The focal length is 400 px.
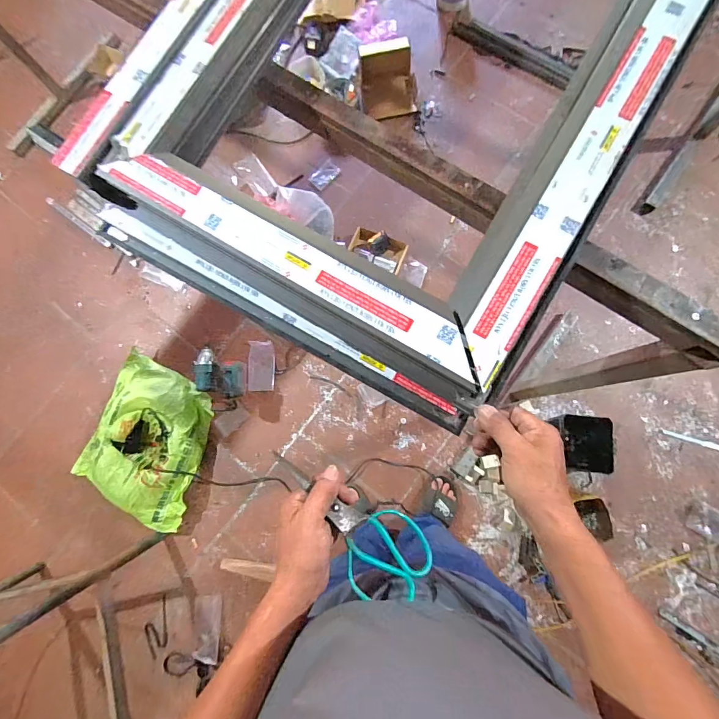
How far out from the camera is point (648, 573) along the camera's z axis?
1195 millimetres

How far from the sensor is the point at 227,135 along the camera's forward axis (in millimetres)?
1514

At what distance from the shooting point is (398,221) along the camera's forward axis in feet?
4.71

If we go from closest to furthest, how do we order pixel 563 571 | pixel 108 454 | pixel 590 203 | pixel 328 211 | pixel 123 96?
pixel 563 571 < pixel 590 203 < pixel 123 96 < pixel 108 454 < pixel 328 211

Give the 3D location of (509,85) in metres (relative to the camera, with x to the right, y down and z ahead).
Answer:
(0.555, -1.014, 1.476)

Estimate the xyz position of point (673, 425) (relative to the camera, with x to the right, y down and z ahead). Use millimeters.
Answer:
(992, 210, 1261)

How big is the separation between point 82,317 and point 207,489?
78.8cm

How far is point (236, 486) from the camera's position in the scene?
1.33 meters

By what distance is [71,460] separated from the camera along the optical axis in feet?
4.49

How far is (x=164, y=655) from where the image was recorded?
1.23m

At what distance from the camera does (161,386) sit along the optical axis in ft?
4.34

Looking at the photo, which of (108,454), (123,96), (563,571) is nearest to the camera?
(563,571)

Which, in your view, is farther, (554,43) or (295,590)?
(554,43)

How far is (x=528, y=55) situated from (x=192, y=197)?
163.0cm

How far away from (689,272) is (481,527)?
1083 millimetres

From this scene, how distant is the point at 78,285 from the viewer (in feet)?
5.01

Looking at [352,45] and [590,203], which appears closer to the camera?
[590,203]

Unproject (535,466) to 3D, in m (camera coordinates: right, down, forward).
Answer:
(0.170, 0.104, 0.386)

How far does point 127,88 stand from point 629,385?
4.675 feet

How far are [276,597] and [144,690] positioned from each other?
126.2cm

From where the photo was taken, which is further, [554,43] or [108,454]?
[554,43]

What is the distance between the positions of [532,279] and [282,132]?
150.4cm

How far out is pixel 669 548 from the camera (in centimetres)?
119.9
